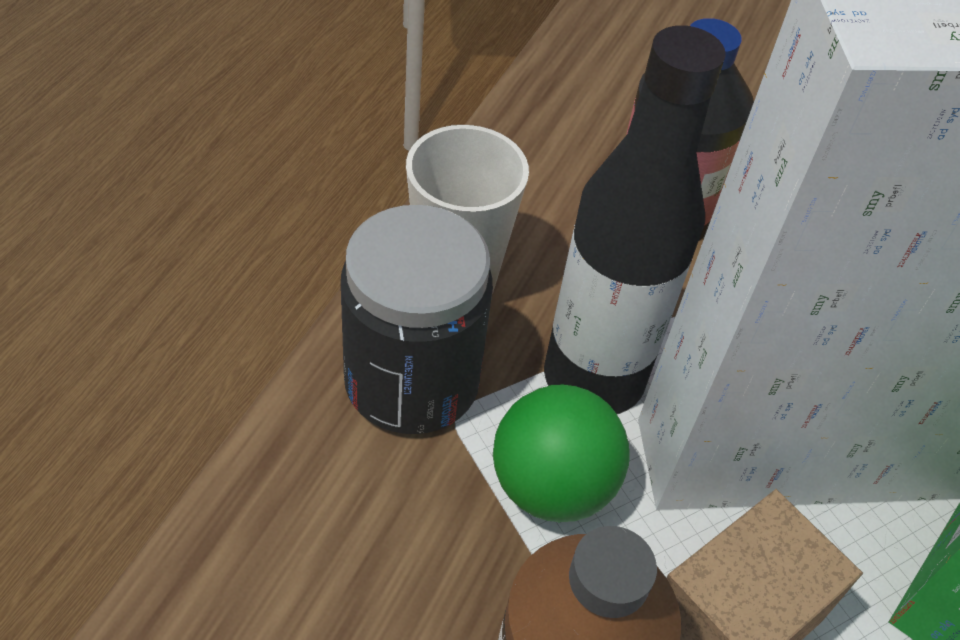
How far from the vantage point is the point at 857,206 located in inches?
15.11

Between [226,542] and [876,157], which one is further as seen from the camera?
[226,542]

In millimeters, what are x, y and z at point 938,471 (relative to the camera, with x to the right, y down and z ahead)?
(239, 79, 554)

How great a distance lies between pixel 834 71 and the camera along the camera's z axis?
0.345m

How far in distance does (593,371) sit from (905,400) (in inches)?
6.10

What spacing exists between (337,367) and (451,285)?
129mm

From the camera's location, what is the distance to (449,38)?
7.493 feet

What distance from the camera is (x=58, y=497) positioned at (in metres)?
1.553

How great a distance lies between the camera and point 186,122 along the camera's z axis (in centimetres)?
205.9

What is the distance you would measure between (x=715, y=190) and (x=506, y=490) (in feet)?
0.796

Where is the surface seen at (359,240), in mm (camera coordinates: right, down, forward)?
(-59, -39, 517)

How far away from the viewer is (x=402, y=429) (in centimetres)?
56.9

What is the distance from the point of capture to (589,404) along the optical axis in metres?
0.521

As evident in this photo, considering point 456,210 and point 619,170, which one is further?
point 456,210

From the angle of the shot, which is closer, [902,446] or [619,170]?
[619,170]

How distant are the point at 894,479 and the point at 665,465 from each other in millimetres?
123

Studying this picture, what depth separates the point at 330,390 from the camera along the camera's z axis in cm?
59.5
